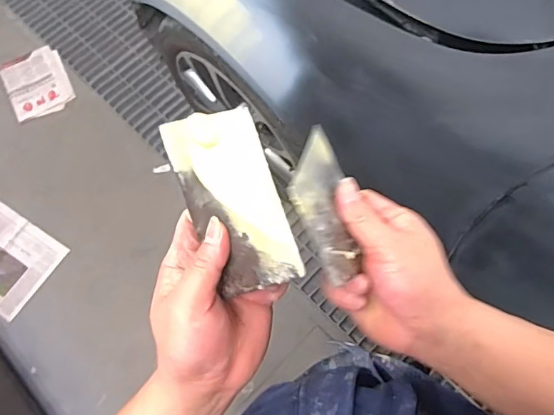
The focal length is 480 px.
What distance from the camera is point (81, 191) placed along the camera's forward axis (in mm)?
1714

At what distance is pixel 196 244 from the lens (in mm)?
310

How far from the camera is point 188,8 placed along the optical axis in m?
0.929

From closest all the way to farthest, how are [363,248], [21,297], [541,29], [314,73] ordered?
[363,248] → [541,29] → [314,73] → [21,297]

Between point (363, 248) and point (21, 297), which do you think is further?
point (21, 297)

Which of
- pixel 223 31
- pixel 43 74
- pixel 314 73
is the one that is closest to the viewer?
pixel 314 73

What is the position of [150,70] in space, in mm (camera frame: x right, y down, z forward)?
(-472, -517, 1817)

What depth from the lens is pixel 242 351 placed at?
1.044ft

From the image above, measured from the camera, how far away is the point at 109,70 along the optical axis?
1.875m

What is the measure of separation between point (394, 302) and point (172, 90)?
1.615 m

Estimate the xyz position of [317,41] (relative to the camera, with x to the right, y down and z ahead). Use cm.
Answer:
(6.3, -25.8, 73.4)

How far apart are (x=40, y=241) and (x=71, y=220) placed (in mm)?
119

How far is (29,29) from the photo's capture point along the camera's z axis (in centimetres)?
195.2

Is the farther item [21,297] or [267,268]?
[21,297]

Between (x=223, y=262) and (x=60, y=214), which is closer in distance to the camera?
(x=223, y=262)

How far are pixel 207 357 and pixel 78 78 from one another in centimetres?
182.1

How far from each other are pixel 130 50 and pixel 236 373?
181.2cm

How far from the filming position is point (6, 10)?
1981 millimetres

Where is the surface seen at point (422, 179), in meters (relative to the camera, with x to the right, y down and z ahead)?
(0.229, -0.044, 0.731)

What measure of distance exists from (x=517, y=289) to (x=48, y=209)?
1.519 metres

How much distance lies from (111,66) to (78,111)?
230 mm

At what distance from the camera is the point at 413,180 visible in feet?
2.431

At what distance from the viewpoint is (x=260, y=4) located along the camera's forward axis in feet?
2.581
